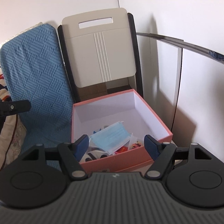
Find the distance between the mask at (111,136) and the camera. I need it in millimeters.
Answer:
About 467 mm
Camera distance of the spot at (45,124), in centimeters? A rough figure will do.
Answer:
About 65 cm
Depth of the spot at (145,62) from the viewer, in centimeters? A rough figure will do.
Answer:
About 80 cm
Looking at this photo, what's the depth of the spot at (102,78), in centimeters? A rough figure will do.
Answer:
About 57 cm
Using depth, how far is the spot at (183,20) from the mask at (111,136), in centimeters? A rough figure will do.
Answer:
About 50 cm
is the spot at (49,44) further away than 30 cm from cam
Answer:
Yes
